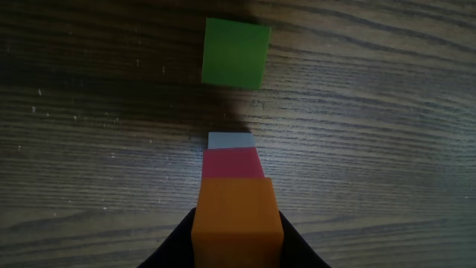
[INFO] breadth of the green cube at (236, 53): 1.0 inches
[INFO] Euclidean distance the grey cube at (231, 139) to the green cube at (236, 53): 2.0 inches
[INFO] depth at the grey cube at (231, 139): 5.3 inches
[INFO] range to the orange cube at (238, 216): 3.0 inches
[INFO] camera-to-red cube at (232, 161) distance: 4.2 inches
